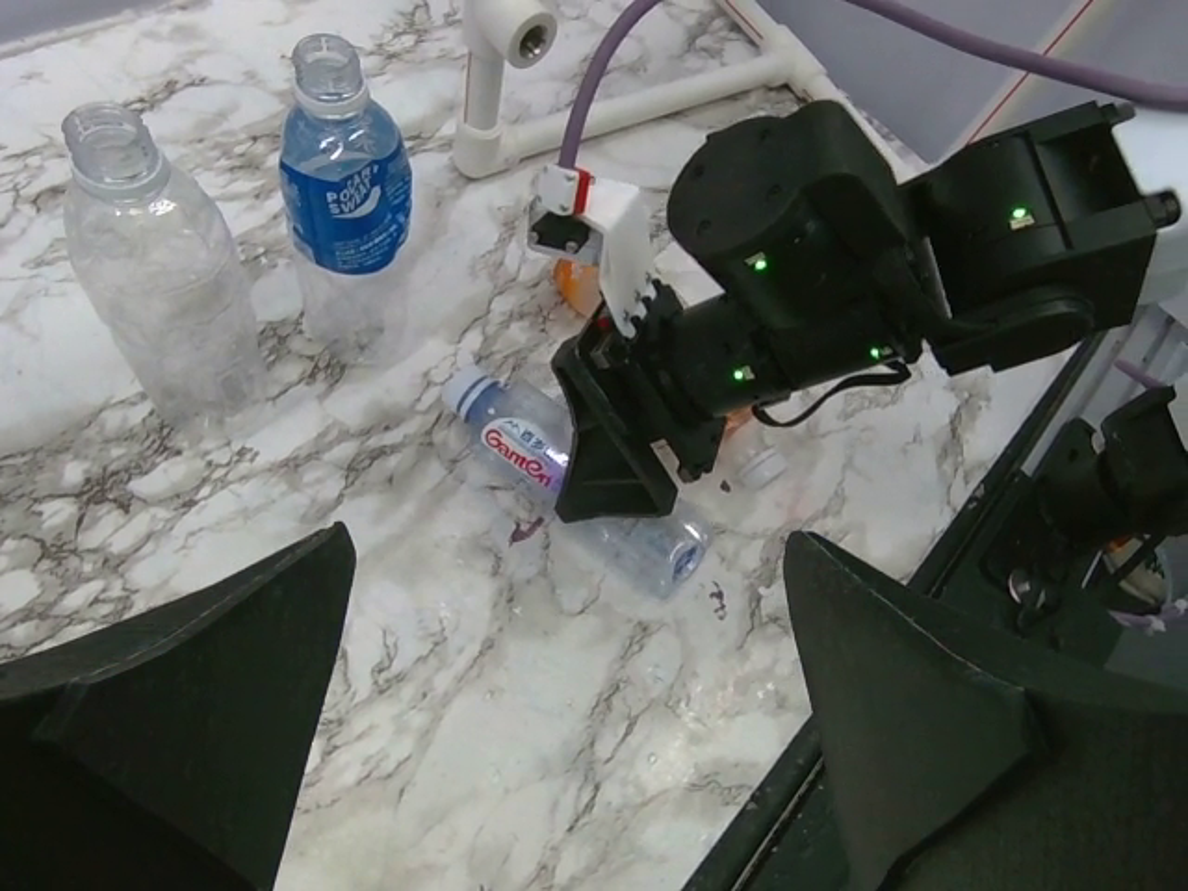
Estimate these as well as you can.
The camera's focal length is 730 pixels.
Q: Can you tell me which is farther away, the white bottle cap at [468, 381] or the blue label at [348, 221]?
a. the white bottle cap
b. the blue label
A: a.
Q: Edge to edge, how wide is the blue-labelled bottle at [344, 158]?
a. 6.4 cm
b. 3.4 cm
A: a.
